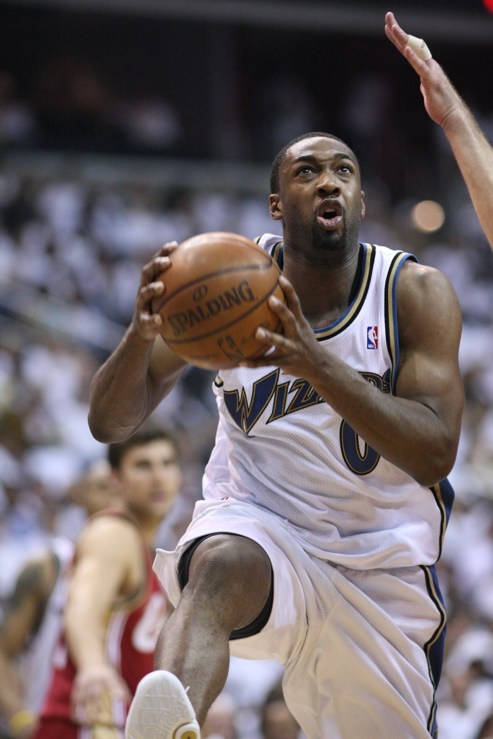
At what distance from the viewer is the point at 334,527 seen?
20.5 ft

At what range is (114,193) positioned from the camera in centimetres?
2770

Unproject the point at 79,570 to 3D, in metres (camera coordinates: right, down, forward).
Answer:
(-0.77, 0.93, 8.73)

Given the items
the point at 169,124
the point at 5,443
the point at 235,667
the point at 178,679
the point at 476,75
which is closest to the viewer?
the point at 178,679

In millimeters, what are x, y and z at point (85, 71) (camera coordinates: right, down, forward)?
(-2840, -5269, 33312)

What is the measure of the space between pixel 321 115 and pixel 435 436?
3191 cm

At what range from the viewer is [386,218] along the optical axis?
31.6 meters

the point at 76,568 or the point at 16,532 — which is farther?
the point at 16,532

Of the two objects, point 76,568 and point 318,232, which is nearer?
point 318,232

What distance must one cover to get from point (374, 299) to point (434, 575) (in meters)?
1.01

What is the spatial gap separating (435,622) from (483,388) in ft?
56.5

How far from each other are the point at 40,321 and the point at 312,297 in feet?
43.0

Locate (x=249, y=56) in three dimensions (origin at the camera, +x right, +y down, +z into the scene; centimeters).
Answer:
(6, -619, 3731)

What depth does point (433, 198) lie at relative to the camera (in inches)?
1272

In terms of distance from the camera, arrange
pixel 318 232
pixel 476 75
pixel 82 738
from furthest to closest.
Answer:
pixel 476 75 > pixel 82 738 > pixel 318 232

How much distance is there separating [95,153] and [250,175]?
2.79 metres

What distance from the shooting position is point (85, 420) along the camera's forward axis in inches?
733

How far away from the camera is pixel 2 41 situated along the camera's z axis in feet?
107

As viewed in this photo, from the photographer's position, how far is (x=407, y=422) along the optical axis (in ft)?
17.8

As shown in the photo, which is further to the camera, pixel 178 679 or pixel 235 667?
pixel 235 667

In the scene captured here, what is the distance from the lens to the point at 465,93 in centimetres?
3966

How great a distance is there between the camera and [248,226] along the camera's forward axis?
2758cm

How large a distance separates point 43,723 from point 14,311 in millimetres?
11056
